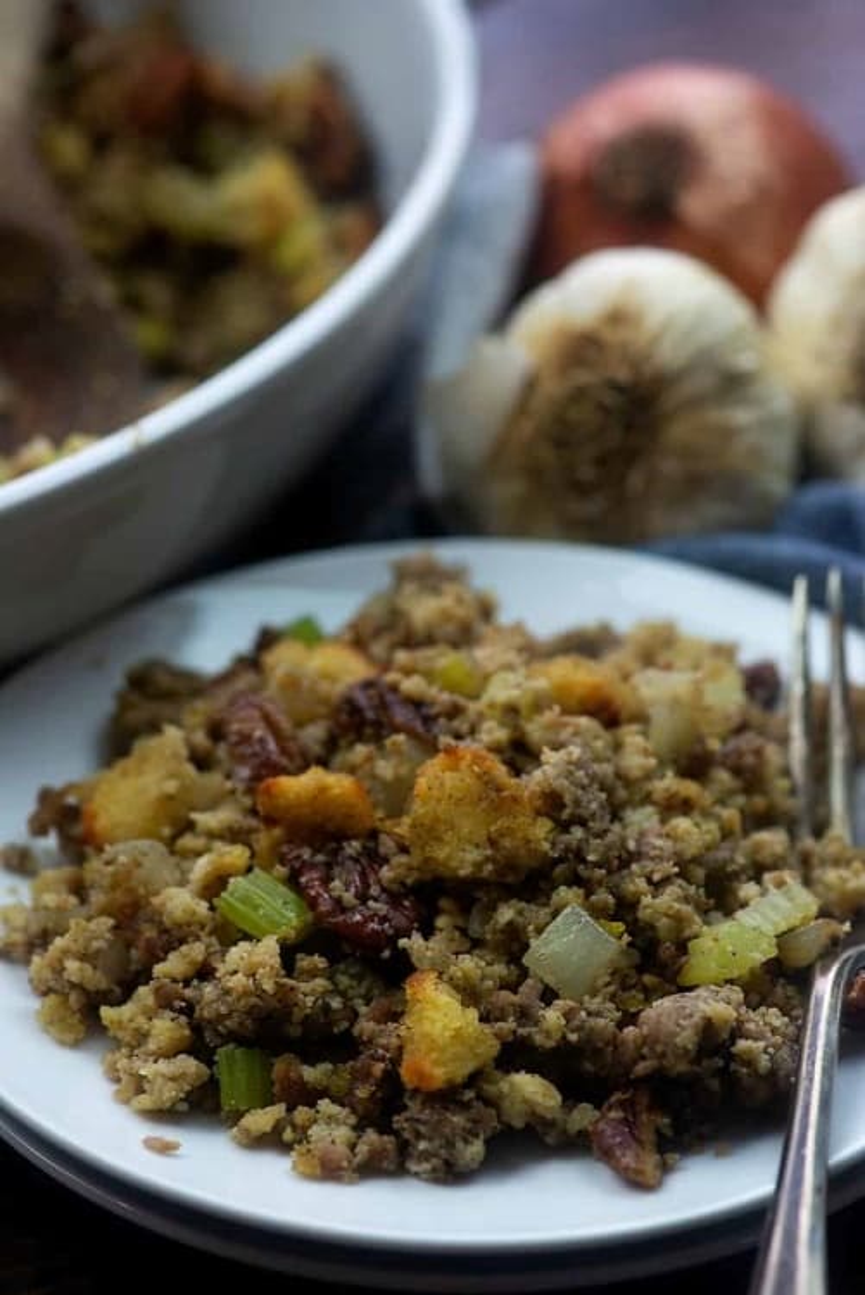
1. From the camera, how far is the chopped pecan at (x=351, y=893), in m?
Around 0.419 metres
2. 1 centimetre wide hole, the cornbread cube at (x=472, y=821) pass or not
Nope
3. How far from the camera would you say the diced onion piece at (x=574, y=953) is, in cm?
Around 41.2 centimetres
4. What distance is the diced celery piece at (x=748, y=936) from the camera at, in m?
Around 0.417 metres
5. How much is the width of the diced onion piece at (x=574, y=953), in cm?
Around 1.4 centimetres
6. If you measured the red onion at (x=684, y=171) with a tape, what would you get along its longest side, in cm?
Around 7.0 centimetres
